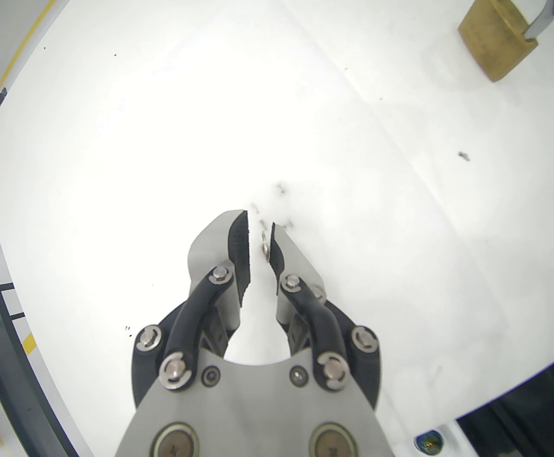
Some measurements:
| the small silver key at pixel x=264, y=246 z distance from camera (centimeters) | 16.1 |
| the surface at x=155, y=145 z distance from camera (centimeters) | 18.9 |
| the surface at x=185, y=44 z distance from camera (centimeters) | 17.8 |
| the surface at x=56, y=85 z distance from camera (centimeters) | 22.9 |
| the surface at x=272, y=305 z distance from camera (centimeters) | 15.8 |
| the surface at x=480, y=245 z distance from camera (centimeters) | 12.1 |
